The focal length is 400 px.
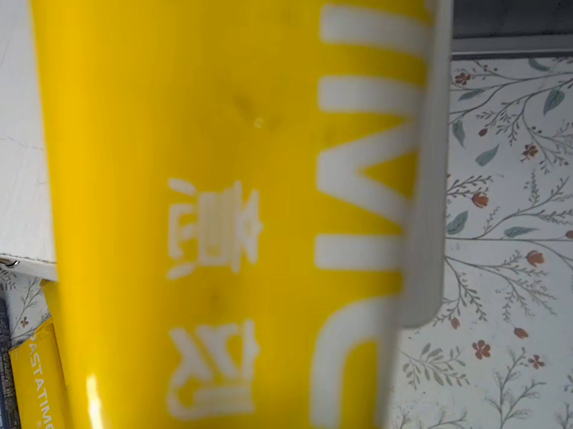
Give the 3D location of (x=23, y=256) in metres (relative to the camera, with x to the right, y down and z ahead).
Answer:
(-0.127, 0.019, 0.175)

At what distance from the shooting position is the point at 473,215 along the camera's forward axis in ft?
1.627

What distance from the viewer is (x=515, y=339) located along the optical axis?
45.8 centimetres

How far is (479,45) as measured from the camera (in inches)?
21.87

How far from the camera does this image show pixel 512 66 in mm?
535

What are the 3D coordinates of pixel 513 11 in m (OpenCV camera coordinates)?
(0.258, -0.224, 0.526)

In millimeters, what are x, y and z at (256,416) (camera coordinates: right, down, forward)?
(-4, 24, 52)

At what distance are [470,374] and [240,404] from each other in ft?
1.516

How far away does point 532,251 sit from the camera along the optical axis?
47.8 cm

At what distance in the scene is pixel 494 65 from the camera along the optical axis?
538 mm

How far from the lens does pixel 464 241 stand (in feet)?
1.610

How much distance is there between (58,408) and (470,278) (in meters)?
0.508

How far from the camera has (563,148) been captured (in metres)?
0.501

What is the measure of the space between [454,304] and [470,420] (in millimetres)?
105

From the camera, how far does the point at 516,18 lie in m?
0.536

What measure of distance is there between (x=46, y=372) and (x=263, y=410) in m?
0.562
